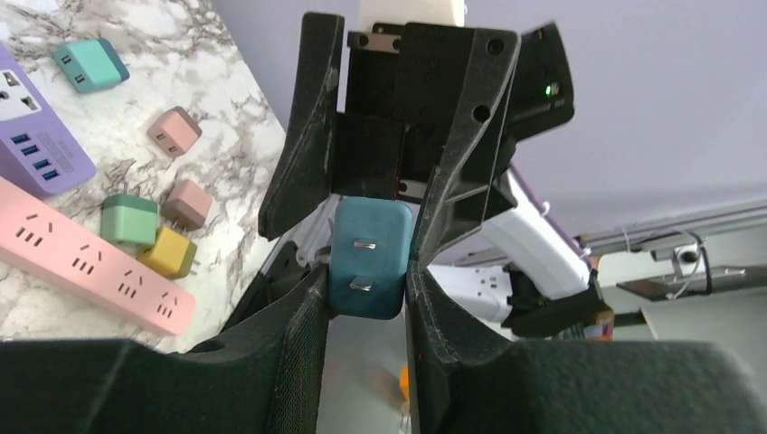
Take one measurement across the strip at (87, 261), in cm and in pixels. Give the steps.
True size ≈ 4.8 cm
Edges: (69, 291), (101, 239)
Size in the image = √((101 − 69)² + (291 − 239)²) = 61 px
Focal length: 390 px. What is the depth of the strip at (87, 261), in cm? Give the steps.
Depth = focal length × true size / size in the image = 390 × 4.8 / 61 = 30.7 cm
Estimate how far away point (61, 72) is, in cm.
36.4
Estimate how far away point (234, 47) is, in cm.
61.6
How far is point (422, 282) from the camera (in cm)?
11.8
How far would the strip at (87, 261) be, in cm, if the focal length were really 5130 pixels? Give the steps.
Depth = focal length × true size / size in the image = 5130 × 4.8 / 61 = 403.7 cm
